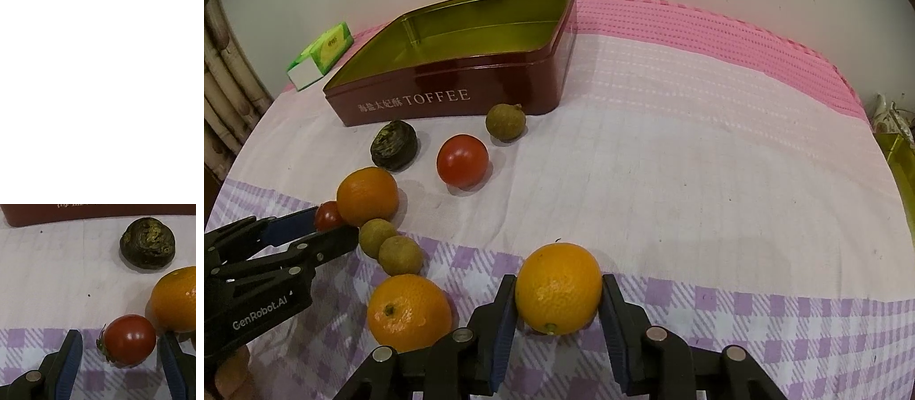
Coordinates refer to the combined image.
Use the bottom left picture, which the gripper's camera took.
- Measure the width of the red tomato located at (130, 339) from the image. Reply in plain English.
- That'd be about 0.030 m.
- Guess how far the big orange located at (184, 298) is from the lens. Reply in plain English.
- It's 0.105 m away.
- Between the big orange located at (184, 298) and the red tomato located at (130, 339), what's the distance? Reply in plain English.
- roughly 0.034 m
